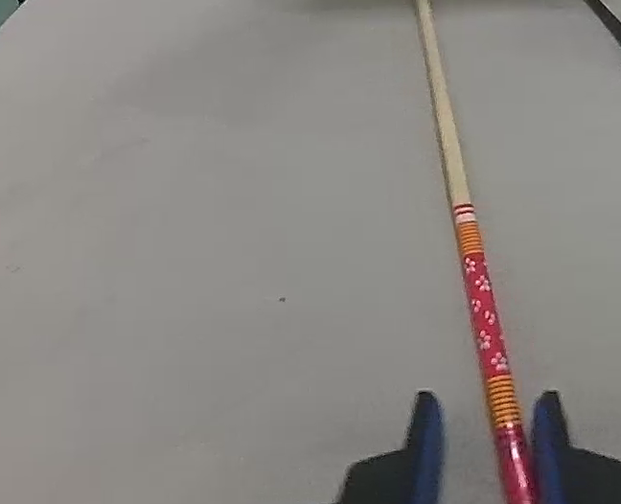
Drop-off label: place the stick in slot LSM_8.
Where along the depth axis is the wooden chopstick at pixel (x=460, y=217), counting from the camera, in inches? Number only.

5.9

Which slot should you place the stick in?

Slot LSM_8

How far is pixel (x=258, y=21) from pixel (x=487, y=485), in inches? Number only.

8.4

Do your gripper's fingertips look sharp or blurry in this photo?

Blurry

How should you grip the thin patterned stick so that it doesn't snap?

Gently, near its thicker end

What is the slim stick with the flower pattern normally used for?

Eating

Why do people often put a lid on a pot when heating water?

A lid keeps the heat in so the water boils faster.

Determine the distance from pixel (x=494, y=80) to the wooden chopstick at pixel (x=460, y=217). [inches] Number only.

2.8

